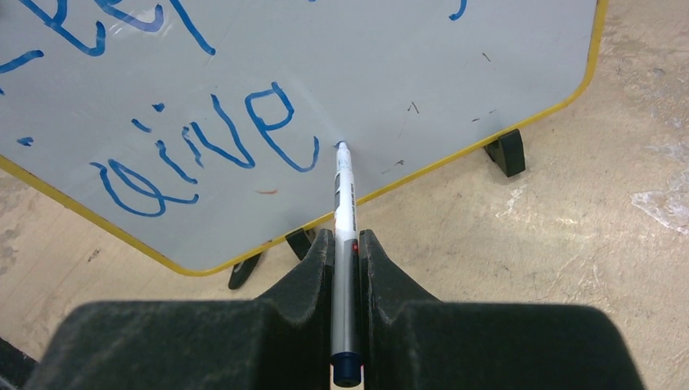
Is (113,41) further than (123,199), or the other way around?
(123,199)

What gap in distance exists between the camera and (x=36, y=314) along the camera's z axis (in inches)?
12.19

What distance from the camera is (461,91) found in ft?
0.645

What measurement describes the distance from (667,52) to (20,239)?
1.873 feet

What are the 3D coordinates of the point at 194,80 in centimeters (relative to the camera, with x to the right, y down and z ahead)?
(-6.6, -5.1, 15.9)

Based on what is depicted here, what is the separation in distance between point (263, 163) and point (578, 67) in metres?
0.190

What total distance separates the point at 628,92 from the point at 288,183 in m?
0.236

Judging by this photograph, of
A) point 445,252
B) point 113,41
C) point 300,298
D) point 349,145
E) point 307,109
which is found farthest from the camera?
point 445,252

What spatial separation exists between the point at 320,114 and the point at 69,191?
0.132 m

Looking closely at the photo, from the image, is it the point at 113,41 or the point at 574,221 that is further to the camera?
the point at 574,221

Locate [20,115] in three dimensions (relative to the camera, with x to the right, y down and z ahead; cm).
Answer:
(-13.6, -3.3, 15.1)

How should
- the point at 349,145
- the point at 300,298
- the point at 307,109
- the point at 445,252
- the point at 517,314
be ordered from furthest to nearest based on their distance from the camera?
1. the point at 445,252
2. the point at 349,145
3. the point at 307,109
4. the point at 300,298
5. the point at 517,314

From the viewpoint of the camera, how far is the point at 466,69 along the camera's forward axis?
0.188m

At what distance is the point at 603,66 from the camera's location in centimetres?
24.8

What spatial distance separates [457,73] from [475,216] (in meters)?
0.095

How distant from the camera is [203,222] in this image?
21.3 centimetres

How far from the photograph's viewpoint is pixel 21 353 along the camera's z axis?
29.8cm

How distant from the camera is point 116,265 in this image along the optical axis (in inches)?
12.01

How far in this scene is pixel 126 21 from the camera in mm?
137

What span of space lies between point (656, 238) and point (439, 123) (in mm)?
141

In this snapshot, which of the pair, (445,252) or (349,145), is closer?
(349,145)

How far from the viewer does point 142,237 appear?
21.0 centimetres

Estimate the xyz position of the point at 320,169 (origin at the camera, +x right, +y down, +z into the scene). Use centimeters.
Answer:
(-1.4, -1.5, 21.0)
